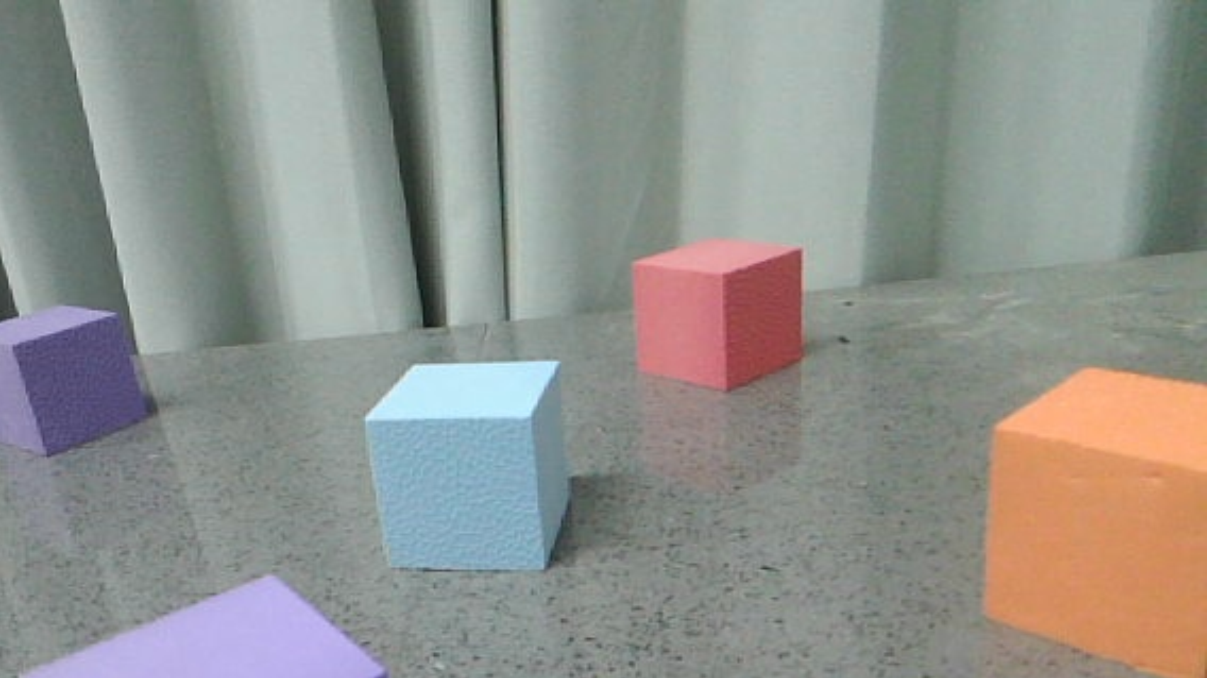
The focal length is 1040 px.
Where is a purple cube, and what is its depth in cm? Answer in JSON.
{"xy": [56, 383], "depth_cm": 53.6}
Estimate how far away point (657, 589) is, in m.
0.354
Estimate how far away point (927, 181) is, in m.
0.695
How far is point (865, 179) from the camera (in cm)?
65.4
